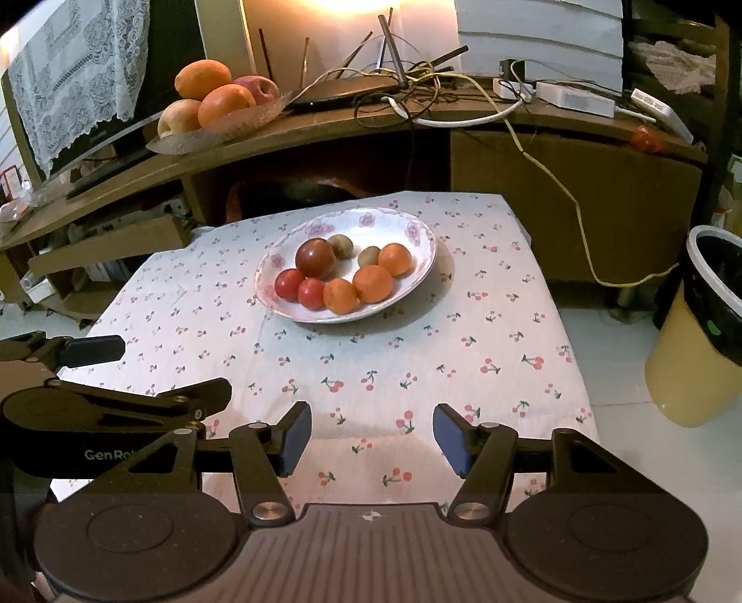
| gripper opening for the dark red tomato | 1.5 inches. |
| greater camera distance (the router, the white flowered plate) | The router. |
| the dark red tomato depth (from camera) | 12.6 inches. |
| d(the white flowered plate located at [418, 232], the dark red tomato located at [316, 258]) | 4.2 inches. |
